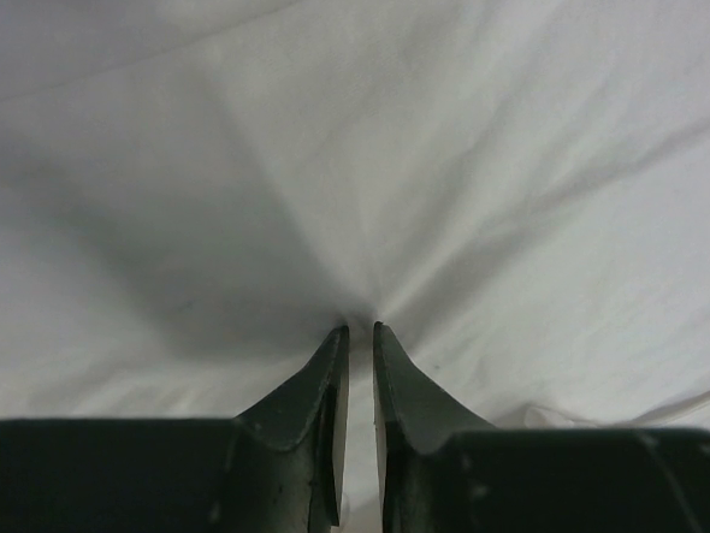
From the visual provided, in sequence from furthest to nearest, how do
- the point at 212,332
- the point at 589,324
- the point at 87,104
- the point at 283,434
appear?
the point at 589,324 → the point at 212,332 → the point at 87,104 → the point at 283,434

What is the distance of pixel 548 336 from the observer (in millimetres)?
183

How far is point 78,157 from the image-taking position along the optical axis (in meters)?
0.098

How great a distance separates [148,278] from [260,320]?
3.3cm

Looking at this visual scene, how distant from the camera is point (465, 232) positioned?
0.455 feet

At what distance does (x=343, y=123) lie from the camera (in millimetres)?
108

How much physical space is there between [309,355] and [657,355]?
0.562 ft

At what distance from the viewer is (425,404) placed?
3.39 inches

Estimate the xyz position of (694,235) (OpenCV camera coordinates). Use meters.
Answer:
(0.124, -0.011, 0.168)

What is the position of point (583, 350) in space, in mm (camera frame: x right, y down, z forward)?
(97, 36, 197)

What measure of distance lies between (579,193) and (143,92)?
119mm

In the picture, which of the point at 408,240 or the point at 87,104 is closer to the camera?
the point at 87,104

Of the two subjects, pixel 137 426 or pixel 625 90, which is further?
pixel 625 90

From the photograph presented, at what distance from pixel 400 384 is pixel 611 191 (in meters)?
0.097

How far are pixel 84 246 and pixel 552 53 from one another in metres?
0.119

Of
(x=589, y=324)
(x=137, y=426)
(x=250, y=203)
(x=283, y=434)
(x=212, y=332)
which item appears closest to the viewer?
(x=137, y=426)

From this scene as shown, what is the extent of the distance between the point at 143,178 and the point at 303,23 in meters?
0.047

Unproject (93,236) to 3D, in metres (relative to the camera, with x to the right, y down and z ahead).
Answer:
(-0.060, -0.007, 0.110)

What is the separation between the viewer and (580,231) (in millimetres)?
151

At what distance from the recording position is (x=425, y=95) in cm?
11.0

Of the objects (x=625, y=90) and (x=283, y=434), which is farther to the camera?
(x=625, y=90)

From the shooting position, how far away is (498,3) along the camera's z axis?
0.101 meters

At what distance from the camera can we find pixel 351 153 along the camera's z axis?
114 mm
